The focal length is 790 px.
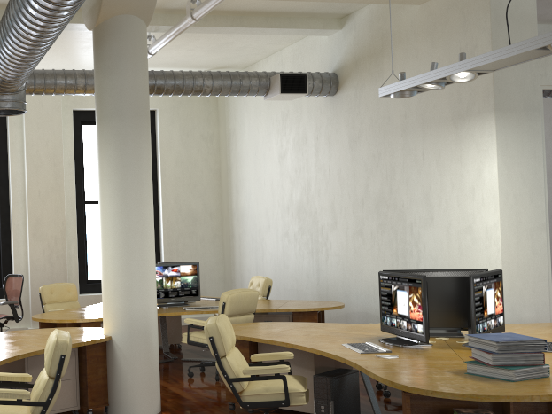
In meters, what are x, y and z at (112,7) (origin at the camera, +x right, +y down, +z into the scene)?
(-1.47, -1.83, 7.09)

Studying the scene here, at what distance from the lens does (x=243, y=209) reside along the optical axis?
13902 millimetres

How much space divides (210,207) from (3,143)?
3.97 metres

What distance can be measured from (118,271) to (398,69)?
4545 mm

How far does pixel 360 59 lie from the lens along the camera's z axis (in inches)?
419

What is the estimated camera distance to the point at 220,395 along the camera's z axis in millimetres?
8091

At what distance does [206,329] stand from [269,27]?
568cm

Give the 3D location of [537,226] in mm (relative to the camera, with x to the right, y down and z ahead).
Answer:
(2520, 203, 8744)

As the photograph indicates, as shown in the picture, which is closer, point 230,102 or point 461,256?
point 461,256

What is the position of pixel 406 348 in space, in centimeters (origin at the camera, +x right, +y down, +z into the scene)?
(95, 107, 633)

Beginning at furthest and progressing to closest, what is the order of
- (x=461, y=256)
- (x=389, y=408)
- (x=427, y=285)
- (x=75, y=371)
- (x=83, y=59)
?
(x=83, y=59) → (x=461, y=256) → (x=389, y=408) → (x=75, y=371) → (x=427, y=285)

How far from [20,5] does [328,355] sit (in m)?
3.54

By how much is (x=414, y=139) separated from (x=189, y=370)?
3694mm

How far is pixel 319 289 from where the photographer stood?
1166cm

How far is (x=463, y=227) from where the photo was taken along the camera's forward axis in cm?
900

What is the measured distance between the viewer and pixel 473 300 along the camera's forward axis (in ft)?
20.5

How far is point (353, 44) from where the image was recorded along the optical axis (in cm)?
1076

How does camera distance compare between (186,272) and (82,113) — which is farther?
(82,113)

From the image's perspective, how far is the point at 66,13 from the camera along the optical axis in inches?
225

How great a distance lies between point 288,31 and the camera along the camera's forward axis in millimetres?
10824

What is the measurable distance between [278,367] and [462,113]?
425 cm

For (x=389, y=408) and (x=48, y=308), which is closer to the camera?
(x=389, y=408)

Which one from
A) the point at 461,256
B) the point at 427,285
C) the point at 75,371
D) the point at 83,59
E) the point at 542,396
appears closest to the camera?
the point at 542,396
